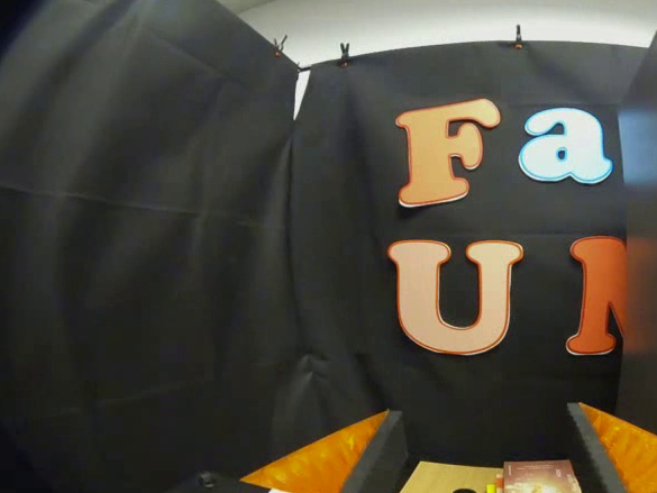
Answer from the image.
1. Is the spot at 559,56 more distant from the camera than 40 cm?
Yes.
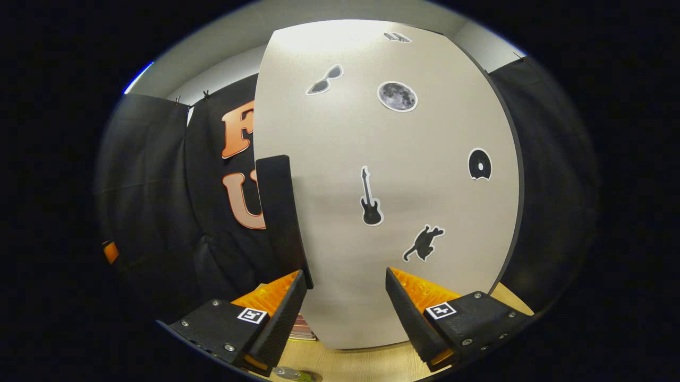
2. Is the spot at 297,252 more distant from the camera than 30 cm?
No.
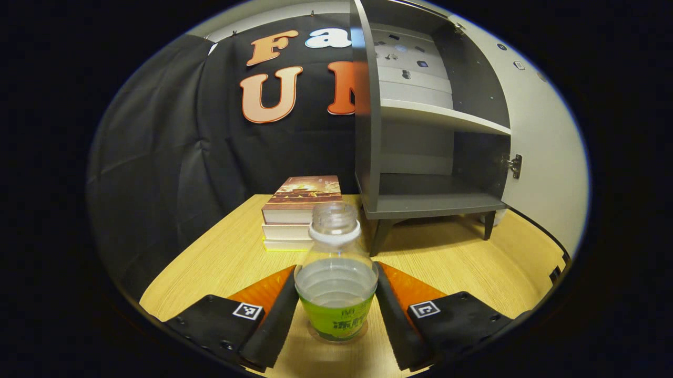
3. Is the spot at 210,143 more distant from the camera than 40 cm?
Yes.
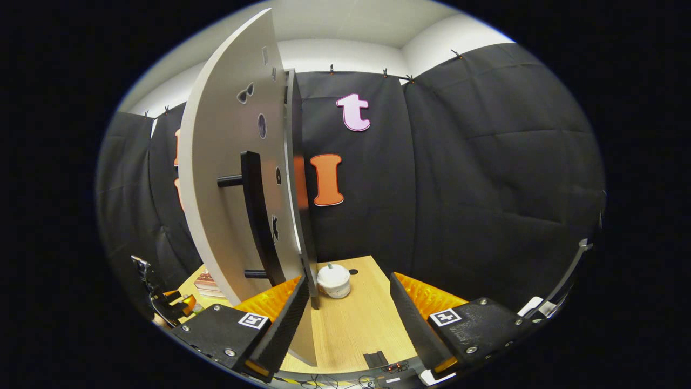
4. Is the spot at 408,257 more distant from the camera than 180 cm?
No.
